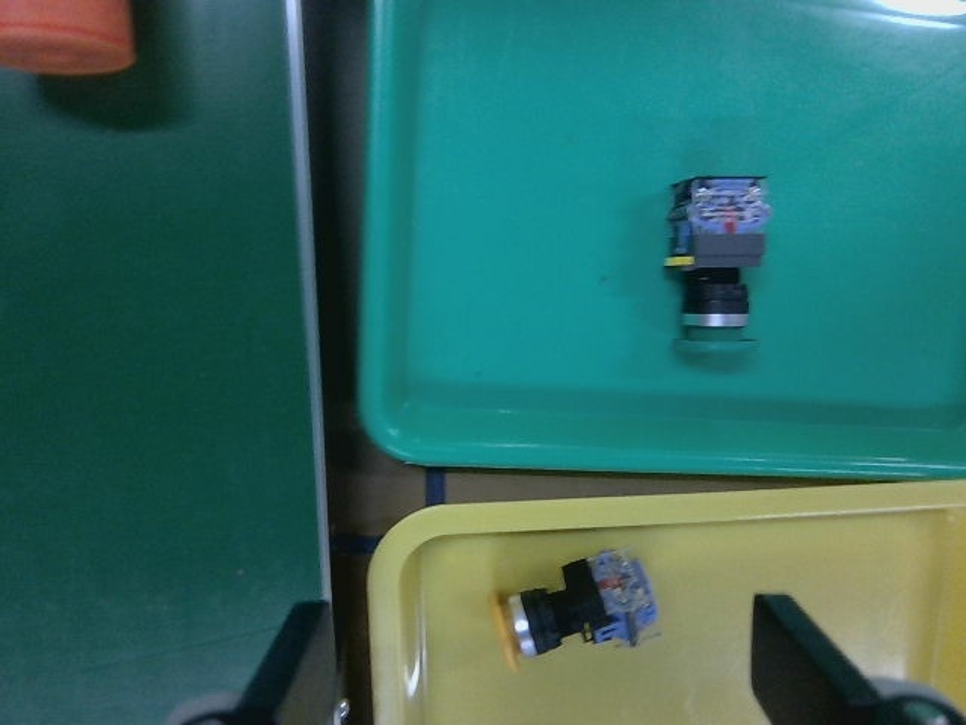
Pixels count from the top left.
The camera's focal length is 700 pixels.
Across the image, toward the orange cylinder located at (49, 37), which way does the green tray located at (535, 129) need to go? Left or right?
A) right
B) left
B)
Is the green tray located at (535, 129) at a smaller or larger distance from the camera than the orange cylinder located at (49, 37)? Choose closer or farther.
A) closer
B) farther
B)
